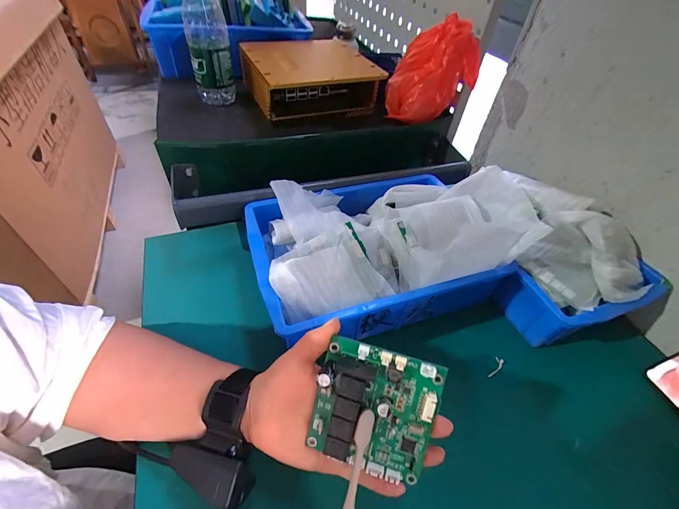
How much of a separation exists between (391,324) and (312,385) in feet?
0.511

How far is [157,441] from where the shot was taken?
0.929 feet

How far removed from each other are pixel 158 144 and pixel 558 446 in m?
0.567

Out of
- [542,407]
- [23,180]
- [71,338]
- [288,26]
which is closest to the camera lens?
[71,338]

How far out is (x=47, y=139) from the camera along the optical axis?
1.041 meters

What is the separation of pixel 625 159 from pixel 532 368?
0.932 feet

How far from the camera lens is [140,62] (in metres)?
2.225

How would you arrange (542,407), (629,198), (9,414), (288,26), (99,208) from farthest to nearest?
(99,208) → (288,26) → (629,198) → (542,407) → (9,414)

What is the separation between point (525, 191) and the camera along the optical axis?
1.386 feet

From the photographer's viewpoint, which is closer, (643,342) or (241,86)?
(643,342)

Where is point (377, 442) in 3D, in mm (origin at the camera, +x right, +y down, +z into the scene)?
(29, 144, 244)

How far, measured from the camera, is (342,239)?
321mm

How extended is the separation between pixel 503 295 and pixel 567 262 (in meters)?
0.079

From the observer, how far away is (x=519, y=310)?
1.289 feet

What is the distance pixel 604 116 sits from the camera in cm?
40.8

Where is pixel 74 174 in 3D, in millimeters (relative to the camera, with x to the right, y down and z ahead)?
(-1031, -309, 1240)

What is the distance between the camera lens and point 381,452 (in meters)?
0.243

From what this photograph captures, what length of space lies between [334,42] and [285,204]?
395 millimetres

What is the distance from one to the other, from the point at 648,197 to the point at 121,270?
1.815 m

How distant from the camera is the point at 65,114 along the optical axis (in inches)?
48.17

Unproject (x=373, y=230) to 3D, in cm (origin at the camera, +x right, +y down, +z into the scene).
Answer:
(4.0, -2.8, 37.2)

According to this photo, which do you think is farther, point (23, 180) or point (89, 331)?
point (23, 180)

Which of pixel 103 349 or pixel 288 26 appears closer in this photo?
pixel 103 349
